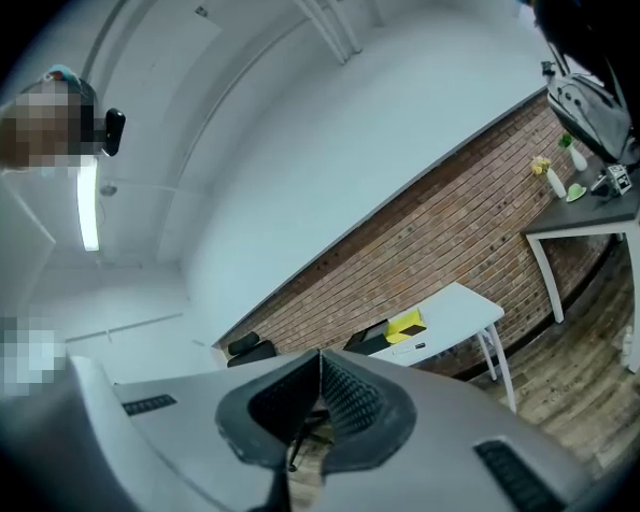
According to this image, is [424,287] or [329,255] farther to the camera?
[329,255]

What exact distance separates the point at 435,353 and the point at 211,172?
2.553 m

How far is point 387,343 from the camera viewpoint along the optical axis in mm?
673

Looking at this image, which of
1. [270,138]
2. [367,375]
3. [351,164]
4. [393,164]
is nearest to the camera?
[367,375]

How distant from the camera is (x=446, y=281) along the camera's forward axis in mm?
881

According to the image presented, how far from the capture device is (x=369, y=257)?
112.9cm

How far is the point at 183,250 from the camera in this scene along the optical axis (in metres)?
2.366

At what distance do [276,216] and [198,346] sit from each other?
238.0 centimetres

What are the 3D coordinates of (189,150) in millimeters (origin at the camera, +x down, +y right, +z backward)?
(-1166, -1398, -1330)

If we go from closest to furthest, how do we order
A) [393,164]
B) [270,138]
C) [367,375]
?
1. [367,375]
2. [393,164]
3. [270,138]

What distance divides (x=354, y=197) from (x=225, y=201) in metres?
1.490

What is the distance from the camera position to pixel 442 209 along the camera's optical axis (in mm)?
896

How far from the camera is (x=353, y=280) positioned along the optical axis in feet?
3.892

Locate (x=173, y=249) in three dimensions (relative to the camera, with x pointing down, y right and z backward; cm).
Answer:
(-15.8, -246.4, -222.0)

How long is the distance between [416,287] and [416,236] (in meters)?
0.345

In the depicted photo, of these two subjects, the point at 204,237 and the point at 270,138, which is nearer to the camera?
the point at 270,138

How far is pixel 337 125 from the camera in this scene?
1.084 meters

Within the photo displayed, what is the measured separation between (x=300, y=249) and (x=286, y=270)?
0.723ft

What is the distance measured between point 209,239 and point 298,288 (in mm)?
1421

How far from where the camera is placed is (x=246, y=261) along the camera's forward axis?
1.526 m

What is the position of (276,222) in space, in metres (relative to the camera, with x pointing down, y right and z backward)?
(-0.287, -0.362, -1.341)

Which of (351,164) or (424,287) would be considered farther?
(351,164)

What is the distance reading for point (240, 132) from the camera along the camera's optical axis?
1.510 meters
